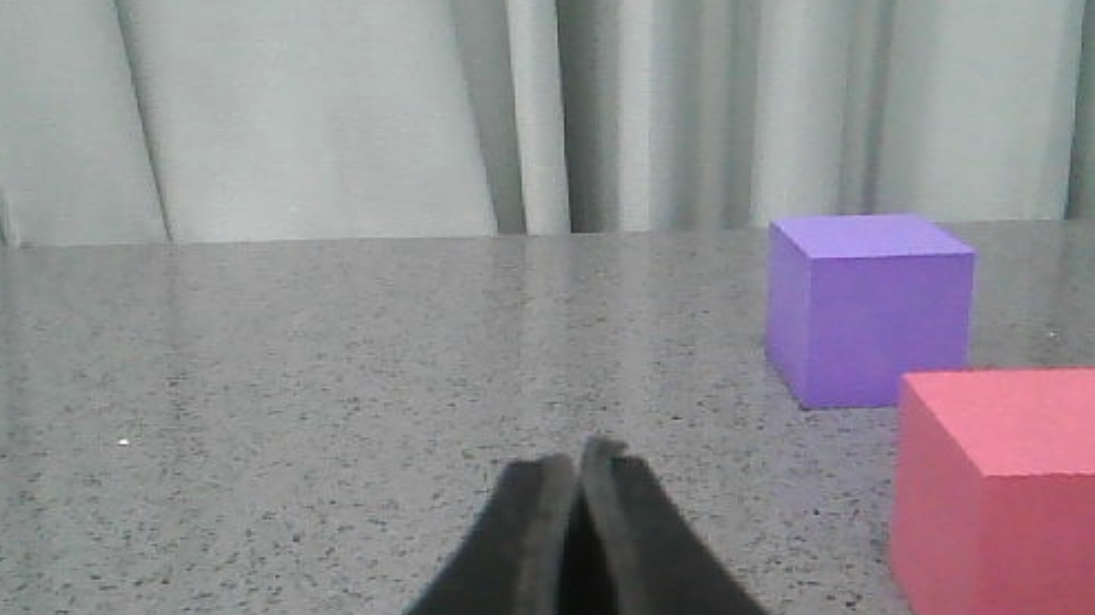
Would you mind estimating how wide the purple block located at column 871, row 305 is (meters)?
0.082 m.
